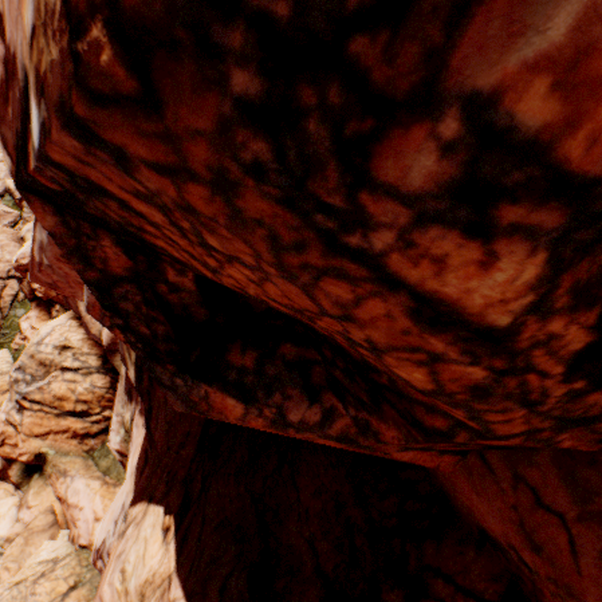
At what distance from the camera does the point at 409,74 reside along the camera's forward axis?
2.08m

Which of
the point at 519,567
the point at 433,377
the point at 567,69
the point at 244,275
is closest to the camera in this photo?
the point at 567,69

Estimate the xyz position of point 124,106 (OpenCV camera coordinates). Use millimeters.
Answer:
(-1032, -1134, 2547)

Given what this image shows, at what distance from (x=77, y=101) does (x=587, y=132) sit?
282 centimetres

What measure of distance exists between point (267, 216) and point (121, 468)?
3489cm

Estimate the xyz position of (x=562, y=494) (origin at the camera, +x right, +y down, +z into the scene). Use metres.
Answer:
(2.93, 2.17, 4.71)

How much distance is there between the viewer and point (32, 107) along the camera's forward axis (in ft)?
12.4

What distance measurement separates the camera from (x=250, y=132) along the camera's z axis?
245cm

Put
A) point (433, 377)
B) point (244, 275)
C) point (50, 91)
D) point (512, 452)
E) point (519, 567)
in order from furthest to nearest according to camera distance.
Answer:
1. point (519, 567)
2. point (512, 452)
3. point (244, 275)
4. point (433, 377)
5. point (50, 91)

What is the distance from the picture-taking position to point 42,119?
138 inches

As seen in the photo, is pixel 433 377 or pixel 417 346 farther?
pixel 433 377

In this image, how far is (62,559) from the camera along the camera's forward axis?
1127 inches

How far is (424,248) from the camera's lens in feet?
8.84

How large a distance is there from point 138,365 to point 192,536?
845 centimetres

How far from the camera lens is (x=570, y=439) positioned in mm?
4273

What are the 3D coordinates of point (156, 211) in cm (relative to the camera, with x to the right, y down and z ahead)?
(-125, -77, 375)

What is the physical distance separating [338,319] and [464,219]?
56.3 inches

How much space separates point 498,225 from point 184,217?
232 centimetres

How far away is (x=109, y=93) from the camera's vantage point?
99.2 inches

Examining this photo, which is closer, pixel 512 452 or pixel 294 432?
pixel 512 452

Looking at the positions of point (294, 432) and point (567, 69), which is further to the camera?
point (294, 432)

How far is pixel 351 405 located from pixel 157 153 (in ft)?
13.7

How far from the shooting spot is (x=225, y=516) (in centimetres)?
1032
